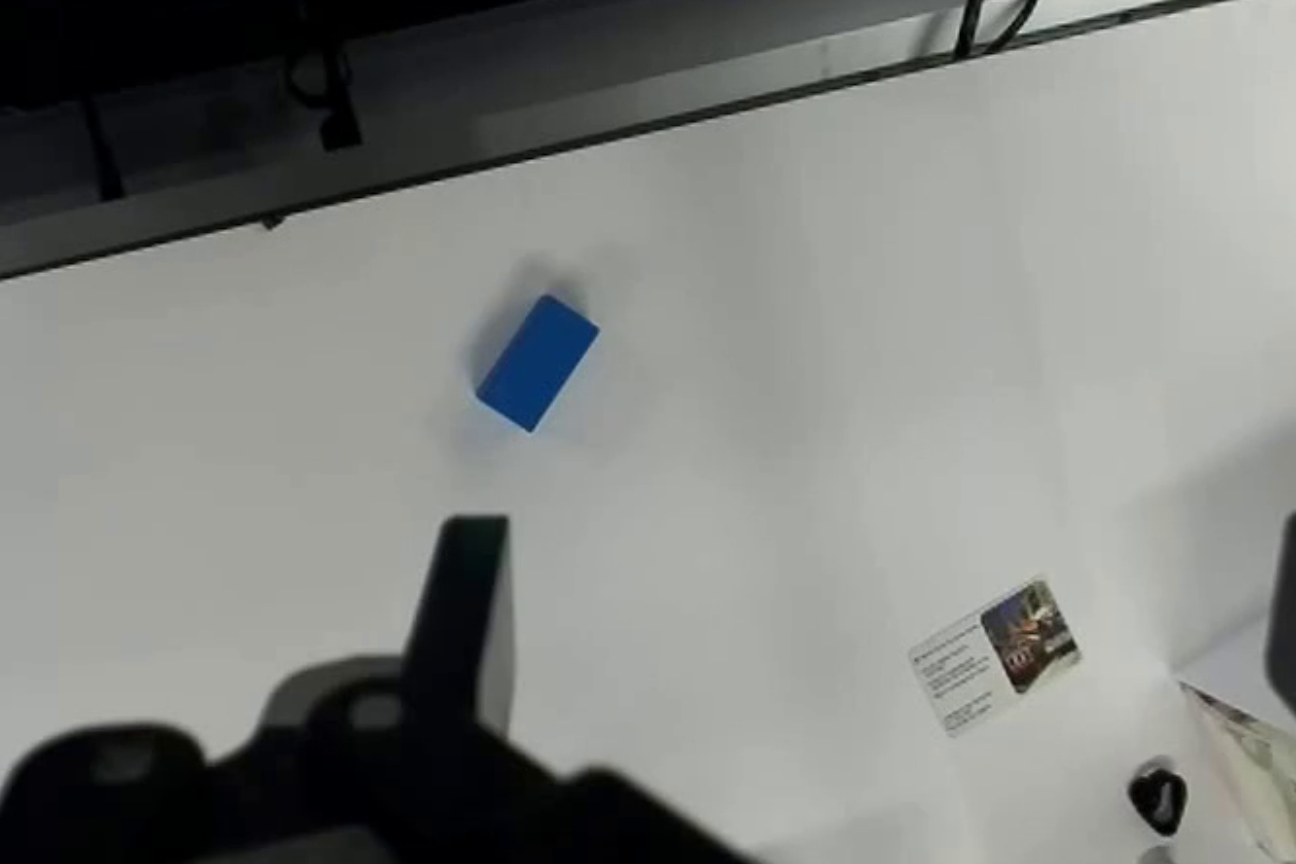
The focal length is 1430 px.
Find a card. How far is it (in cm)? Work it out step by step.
Position in the image: (1003, 650)
Edge pixels: (927, 693), (1065, 621)
Size in the image = √((1065 − 927)² + (693 − 621)²) = 156 px
True size ≈ 8.3 cm
Depth = focal length × true size ÷ size in the image = 1430 × 8.3 ÷ 156 = 76.1 cm
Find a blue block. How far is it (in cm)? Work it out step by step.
Position in the image: (536, 362)
Edge pixels: (502, 413), (572, 308)
Size in the image = √((572 − 502)² + (413 − 308)²) = 126 px
True size ≈ 6.0 cm
Depth = focal length × true size ÷ size in the image = 1430 × 6.0 ÷ 126 = 68.1 cm
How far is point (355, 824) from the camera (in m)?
0.107
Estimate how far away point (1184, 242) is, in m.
0.744
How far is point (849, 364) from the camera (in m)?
0.722
